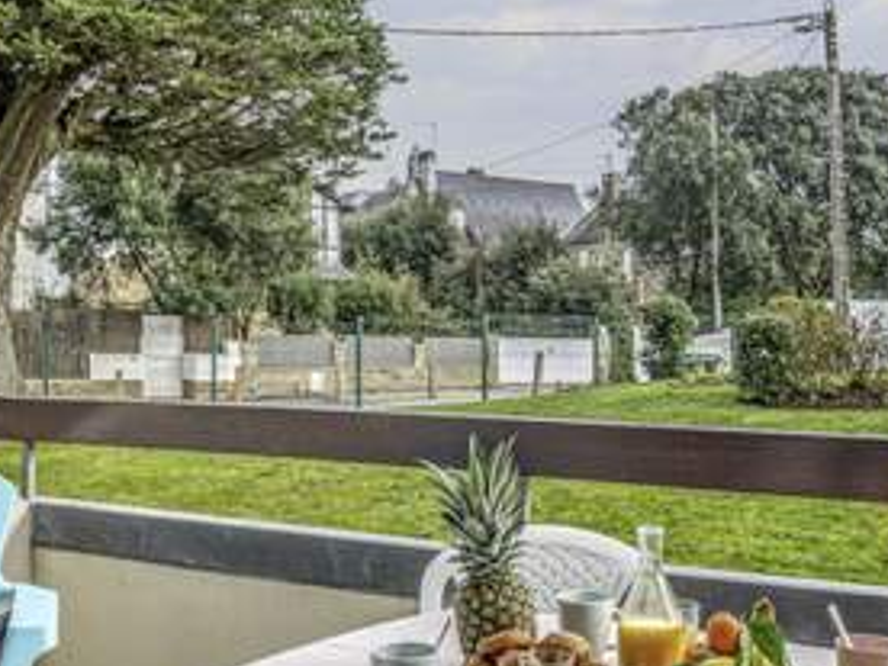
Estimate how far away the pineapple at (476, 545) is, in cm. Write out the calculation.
Opposite edges: (471, 434), (505, 632)
Real size ≈ 28.9 cm
Size in pixels = √((505 - 471)² + (632 - 434)²) = 201 px
Focal length ≈ 1250 px
Depth = focal length · real size / size in pixels = 1250 · 28.9 / 201 = 179.7 cm
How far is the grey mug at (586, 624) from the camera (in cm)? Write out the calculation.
Opposite edges: (595, 590), (595, 655)
Real size ≈ 9.7 cm
Size in pixels = 655 - 590 = 65 px
Depth = focal length · real size / size in pixels = 1250 · 9.7 / 65 = 186.5 cm
